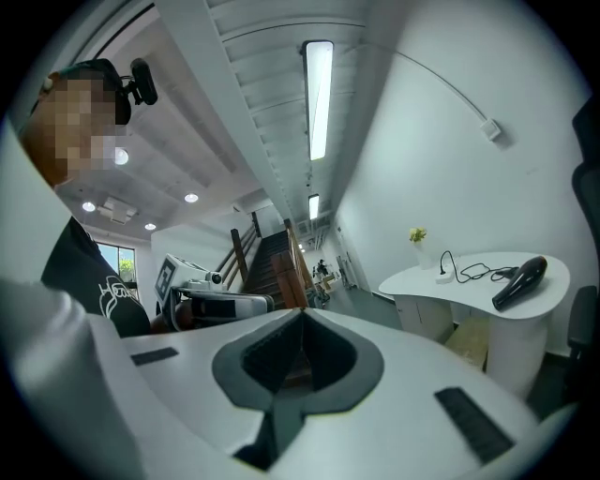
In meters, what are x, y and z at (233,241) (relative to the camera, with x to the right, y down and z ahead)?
(-1.762, 0.026, 3.394)

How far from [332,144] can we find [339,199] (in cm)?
136.7

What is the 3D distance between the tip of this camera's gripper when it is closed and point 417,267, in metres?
1.378

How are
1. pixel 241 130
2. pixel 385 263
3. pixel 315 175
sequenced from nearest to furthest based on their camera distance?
pixel 241 130 < pixel 385 263 < pixel 315 175

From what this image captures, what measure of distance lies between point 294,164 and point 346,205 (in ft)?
4.526

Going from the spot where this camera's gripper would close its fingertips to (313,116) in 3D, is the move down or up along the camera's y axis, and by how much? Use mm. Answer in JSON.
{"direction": "up", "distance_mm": 1144}

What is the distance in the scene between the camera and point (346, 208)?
9.563ft

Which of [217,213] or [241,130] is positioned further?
[217,213]

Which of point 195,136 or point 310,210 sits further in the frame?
point 310,210

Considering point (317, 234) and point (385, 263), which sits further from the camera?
point (317, 234)

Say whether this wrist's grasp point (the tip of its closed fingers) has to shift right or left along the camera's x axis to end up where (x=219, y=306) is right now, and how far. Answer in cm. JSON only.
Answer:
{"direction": "left", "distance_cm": 7.8}

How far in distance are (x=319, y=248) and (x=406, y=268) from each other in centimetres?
351.3

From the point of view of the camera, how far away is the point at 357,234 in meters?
2.794

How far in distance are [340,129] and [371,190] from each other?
95.0 cm

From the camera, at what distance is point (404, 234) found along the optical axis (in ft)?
4.613

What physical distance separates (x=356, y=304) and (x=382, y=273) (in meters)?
1.183

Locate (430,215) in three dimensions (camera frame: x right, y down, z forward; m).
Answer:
(1.077, -0.214, 0.956)

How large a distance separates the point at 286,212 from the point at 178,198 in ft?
7.173

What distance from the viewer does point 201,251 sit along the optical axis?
2.291 metres

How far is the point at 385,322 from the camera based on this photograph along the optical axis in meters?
1.852

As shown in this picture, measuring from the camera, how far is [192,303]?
0.431 ft

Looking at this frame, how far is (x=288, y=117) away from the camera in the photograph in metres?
1.316

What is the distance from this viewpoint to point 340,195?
2.935 m

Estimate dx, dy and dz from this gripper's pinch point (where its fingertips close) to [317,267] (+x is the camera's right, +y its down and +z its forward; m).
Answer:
(0.490, 0.892, 4.734)

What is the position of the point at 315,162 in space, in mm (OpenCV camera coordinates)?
(198, -1273, 2151)

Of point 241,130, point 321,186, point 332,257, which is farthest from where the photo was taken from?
point 332,257

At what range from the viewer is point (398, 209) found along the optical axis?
1.362 metres
